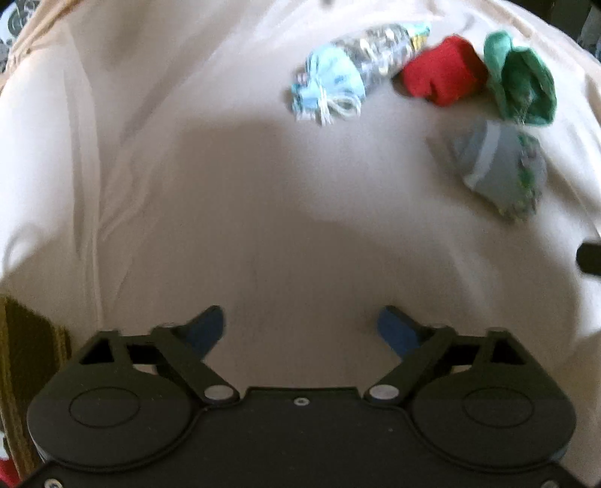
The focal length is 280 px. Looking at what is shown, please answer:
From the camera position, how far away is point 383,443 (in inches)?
1.75

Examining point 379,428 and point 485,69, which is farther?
point 485,69

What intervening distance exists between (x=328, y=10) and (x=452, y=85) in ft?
0.450

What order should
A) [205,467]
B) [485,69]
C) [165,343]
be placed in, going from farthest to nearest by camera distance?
[485,69], [165,343], [205,467]

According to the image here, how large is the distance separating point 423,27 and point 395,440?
266 millimetres

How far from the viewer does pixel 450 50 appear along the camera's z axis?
0.148 meters

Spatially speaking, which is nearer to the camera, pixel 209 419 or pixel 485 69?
pixel 209 419

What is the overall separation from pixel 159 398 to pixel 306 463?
36mm

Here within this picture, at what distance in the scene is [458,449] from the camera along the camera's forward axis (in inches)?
1.56

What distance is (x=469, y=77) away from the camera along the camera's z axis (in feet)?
0.483

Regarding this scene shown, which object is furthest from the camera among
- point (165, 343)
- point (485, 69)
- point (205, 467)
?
point (485, 69)

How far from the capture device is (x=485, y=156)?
0.403ft

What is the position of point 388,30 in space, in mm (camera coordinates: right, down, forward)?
(67, -173, 162)

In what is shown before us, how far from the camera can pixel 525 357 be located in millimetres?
64

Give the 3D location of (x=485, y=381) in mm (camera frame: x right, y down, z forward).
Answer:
(46, 34, 54)

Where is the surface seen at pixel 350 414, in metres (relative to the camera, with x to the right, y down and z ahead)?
(0.010, 0.036, 0.053)

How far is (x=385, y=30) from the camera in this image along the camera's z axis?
16.3 cm

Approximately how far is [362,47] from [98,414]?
0.777 ft

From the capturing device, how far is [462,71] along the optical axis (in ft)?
0.482

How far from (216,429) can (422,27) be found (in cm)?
27.8

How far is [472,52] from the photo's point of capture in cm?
14.4

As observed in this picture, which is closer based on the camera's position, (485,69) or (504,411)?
(504,411)

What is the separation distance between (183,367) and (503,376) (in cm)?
8.8
